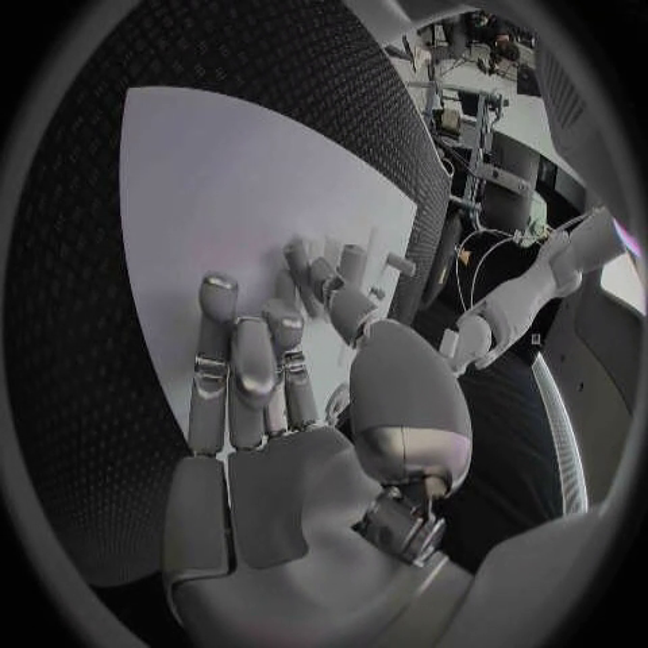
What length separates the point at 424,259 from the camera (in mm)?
478

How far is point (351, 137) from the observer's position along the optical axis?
0.13 m

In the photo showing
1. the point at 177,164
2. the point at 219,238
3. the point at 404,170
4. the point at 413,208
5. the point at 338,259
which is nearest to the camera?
the point at 177,164

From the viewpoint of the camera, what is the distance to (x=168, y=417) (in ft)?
0.35

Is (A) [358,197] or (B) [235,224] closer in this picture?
(B) [235,224]

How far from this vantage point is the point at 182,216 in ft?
0.24

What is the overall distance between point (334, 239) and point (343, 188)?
0.04 metres

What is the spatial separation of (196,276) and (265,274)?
49 mm

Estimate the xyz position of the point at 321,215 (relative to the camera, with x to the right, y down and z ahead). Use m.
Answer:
(0.002, -0.072, 0.142)

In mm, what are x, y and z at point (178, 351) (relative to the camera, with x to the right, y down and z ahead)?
(-92, 15, 97)

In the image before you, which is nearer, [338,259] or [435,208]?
[338,259]

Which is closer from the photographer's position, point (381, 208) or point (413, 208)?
point (381, 208)

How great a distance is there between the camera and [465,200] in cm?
78.9

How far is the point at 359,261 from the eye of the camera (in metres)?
0.15

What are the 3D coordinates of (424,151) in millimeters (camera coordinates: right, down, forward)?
(192, -250, 241)

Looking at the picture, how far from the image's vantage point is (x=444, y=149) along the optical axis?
76.7 centimetres

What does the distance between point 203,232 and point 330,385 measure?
0.828 ft

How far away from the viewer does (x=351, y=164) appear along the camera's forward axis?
0.466 feet

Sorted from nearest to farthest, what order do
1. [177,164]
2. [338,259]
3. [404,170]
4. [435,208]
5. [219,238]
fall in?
[177,164] → [219,238] → [338,259] → [404,170] → [435,208]

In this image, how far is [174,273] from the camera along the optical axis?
0.08 meters

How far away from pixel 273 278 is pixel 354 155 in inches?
4.70

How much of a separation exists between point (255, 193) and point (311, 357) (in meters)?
0.15

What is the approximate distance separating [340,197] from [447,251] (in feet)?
4.82
